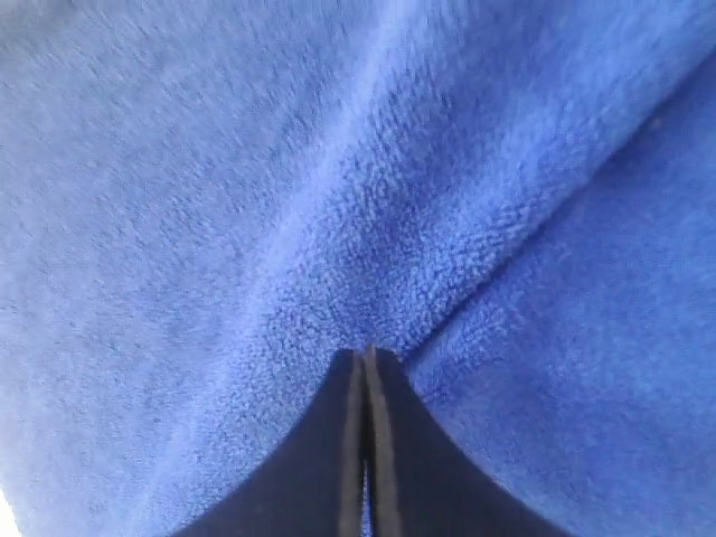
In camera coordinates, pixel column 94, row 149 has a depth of 0.162 metres.
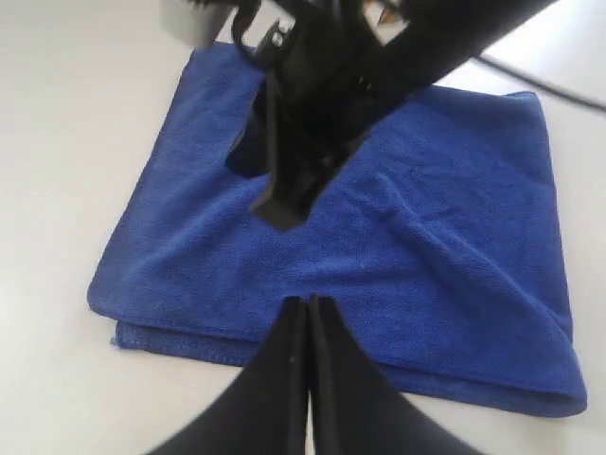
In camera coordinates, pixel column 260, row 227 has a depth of 0.347 metres.
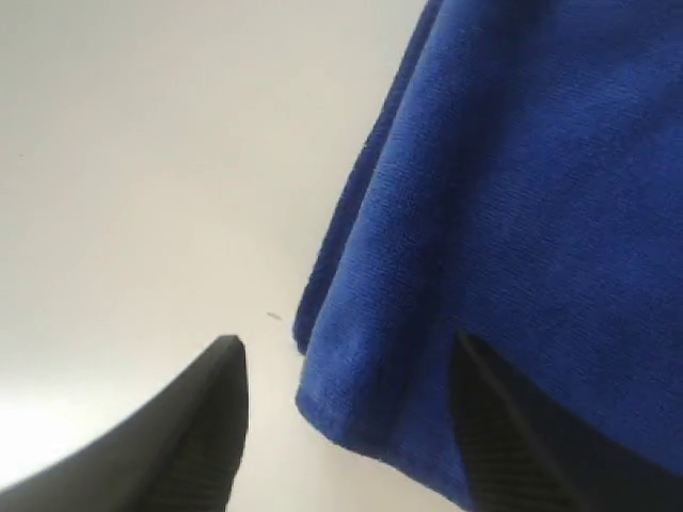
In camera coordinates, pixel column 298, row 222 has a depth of 0.200 metres.
